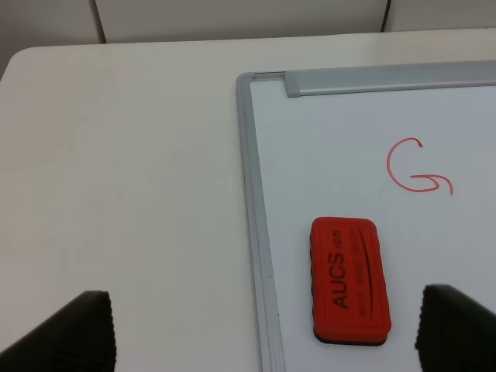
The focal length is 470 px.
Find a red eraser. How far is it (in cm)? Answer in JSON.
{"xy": [349, 279], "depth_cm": 37.4}
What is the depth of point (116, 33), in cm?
64.3
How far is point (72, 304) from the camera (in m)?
0.11
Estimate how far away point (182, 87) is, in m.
0.58
